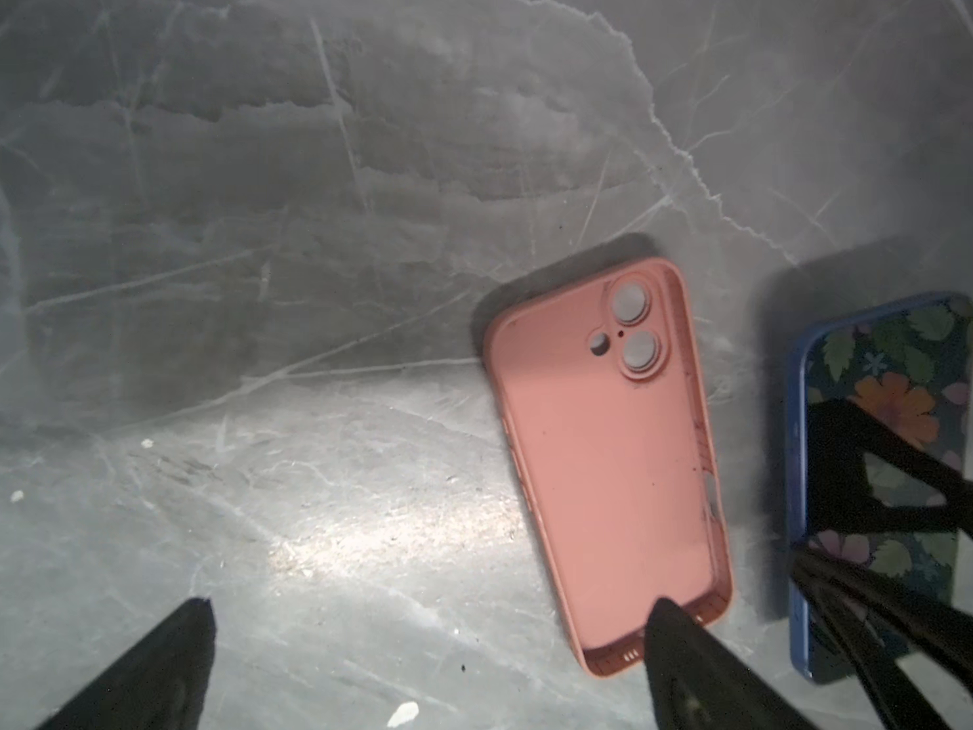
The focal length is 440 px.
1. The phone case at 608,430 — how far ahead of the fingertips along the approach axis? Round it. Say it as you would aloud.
eight centimetres
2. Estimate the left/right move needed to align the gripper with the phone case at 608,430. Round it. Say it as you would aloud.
right seven centimetres
